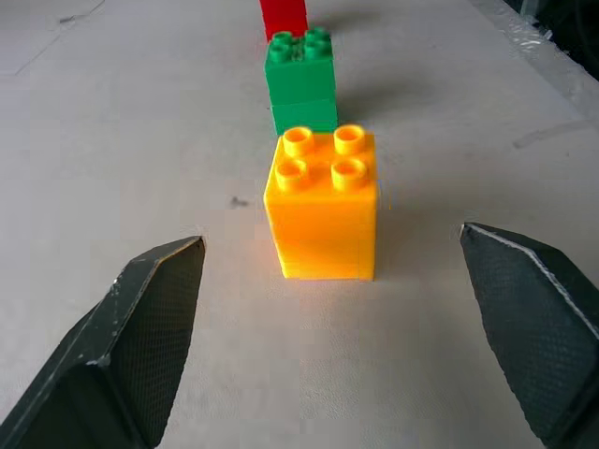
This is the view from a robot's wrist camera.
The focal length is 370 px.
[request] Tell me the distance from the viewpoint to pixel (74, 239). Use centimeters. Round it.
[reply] Close to 16 centimeters.
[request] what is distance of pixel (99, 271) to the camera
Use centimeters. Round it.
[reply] That's 14 centimeters.
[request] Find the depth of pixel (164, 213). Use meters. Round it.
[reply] Estimated at 0.16 meters.
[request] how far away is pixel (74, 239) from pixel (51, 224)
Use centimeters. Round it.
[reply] Close to 2 centimeters.
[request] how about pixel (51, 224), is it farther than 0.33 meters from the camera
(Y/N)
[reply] N.
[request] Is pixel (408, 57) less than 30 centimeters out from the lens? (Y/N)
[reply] Y.
